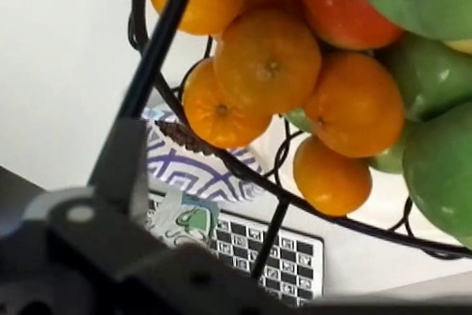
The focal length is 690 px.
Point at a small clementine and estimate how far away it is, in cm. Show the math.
Pixel: (331, 177)
Edge pixels: (293, 163), (367, 198)
Size in pixels = sqrt((367 - 293)^2 + (198 - 163)^2) = 82 px
Actual size ≈ 5.0 cm
Depth = focal length * actual size / size in pixels = 690 * 5.0 / 82 = 42.1 cm
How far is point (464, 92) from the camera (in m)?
0.36
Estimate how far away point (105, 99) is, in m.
0.70
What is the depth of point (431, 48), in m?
0.36
